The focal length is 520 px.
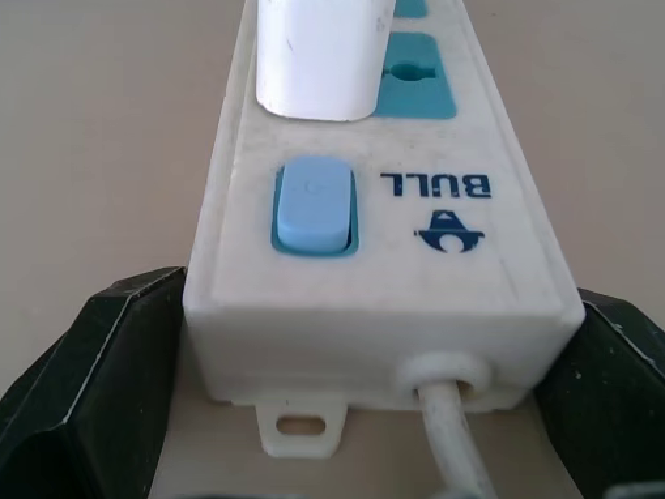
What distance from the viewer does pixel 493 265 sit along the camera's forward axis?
8.1 centimetres

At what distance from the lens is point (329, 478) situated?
9.4cm

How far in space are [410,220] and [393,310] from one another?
0.018 metres

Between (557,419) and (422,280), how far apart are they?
0.033 metres

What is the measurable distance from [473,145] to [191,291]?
6.0 cm

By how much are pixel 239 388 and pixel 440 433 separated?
33 millimetres

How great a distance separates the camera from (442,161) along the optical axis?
0.315 ft

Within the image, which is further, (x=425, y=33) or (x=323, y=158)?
(x=425, y=33)

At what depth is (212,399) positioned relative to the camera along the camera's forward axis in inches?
3.88

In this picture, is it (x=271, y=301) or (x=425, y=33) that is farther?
(x=425, y=33)

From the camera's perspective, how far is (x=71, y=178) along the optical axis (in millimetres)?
135

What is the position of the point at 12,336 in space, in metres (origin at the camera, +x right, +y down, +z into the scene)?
(-0.067, 0.018, 0.104)

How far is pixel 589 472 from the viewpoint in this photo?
0.078m

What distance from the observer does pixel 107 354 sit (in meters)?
0.063

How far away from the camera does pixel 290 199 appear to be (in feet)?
0.269

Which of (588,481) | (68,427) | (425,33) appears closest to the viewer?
(68,427)

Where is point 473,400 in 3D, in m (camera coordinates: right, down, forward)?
(0.025, 0.027, 0.093)

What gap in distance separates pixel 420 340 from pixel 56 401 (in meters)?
0.050

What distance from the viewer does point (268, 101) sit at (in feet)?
0.328

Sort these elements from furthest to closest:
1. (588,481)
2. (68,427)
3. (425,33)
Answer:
(425,33) > (588,481) > (68,427)

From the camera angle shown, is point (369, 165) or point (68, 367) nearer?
point (68, 367)

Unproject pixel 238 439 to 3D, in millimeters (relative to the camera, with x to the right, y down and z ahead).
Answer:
(-18, 36, 96)
